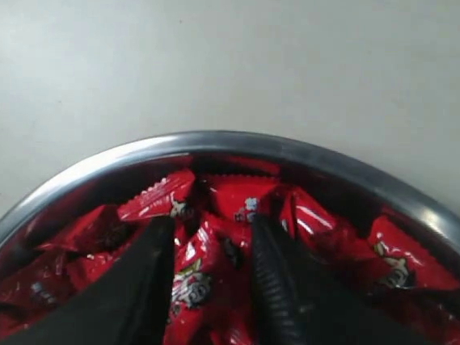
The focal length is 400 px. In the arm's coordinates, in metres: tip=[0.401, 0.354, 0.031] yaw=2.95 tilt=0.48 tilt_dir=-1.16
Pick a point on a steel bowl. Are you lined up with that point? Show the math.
Steel bowl: pixel (356, 190)
Going straight down, the gripper lands at: (232, 228)
Error right in the image ≈ 0.041 m
Error up in the image ≈ 0.017 m
Image right, in the arm's axes = (cos(yaw), sin(yaw)) = (cos(2.95), sin(2.95)) = (-0.982, 0.190)
Image up, in the arm's axes = (-sin(yaw), cos(yaw)) = (-0.190, -0.982)
Move = error right × image right + error up × image up = 0.041 × (-0.982, 0.190) + 0.017 × (-0.190, -0.982) = (-0.043, -0.009) m
Goal = tip + move = (0.401, 0.354) + (-0.043, -0.009) = (0.358, 0.345) m
Distance to move = √((-0.043)² + (-0.009)²) = 0.044 m
Lined up (within 0.02 m)? 0.044 ≥ 0.02, so no
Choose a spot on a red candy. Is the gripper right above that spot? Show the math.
Red candy: pixel (416, 269)
Going straight down, the gripper lands at: (232, 228)
Error right in the image ≈ 0.060 m
Error up in the image ≈ -0.008 m
Image right, in the arm's axes = (cos(yaw), sin(yaw)) = (cos(2.95), sin(2.95)) = (-0.982, 0.190)
Image up, in the arm's axes = (-sin(yaw), cos(yaw)) = (-0.190, -0.982)
Move = error right × image right + error up × image up = 0.060 × (-0.982, 0.190) + (-0.008) × (-0.190, -0.982) = (-0.057, 0.019) m
Goal = tip + move = (0.401, 0.354) + (-0.057, 0.019) = (0.344, 0.373) m
Distance to move = √((-0.057)² + 0.019²) = 0.060 m
Lined up (within 0.02 m)? 0.060 ≥ 0.02, so no
